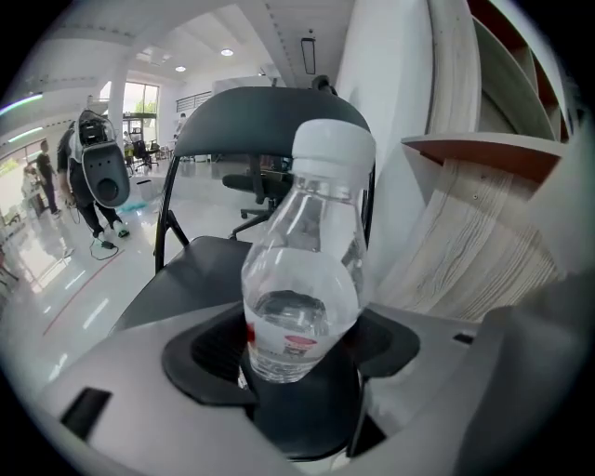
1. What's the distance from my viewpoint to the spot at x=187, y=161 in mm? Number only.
2924
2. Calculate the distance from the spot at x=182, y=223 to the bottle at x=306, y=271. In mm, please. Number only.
1451
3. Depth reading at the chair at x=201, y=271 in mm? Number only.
249
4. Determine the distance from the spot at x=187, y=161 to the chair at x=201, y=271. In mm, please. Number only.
4353
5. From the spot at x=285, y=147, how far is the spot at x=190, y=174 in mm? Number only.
3019
